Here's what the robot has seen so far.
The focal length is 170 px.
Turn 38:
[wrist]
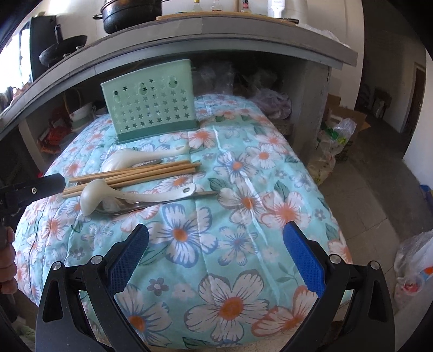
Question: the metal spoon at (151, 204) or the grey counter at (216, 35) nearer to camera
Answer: metal spoon

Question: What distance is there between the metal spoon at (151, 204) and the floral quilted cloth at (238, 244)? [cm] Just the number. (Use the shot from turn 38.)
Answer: 10.7

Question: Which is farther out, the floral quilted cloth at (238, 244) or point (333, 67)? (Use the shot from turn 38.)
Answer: point (333, 67)

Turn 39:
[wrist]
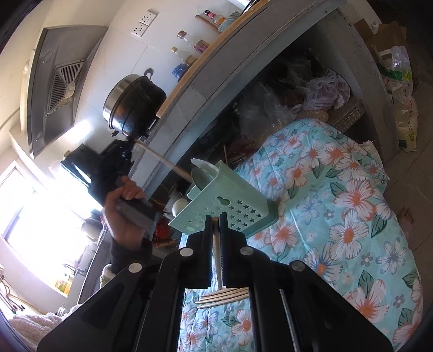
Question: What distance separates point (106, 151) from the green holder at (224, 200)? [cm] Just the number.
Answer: 22.4

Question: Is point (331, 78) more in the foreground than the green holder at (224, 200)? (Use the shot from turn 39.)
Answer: no

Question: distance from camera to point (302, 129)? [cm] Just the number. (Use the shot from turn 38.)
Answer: 61.7

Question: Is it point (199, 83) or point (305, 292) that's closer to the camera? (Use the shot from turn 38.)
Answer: point (305, 292)

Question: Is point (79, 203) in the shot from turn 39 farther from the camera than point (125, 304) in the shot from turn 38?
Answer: yes

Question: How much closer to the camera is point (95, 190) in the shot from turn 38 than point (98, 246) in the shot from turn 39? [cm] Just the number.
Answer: 71.1

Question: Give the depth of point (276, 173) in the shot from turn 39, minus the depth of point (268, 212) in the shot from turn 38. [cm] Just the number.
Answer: 16.7

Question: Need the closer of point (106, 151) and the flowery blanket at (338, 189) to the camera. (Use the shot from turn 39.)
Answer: flowery blanket at (338, 189)

